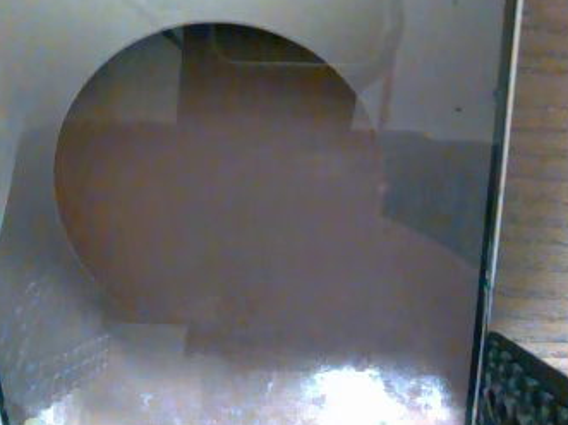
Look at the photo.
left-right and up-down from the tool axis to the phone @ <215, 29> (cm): left 0.2, up 5.5
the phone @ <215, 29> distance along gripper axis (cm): 0.9
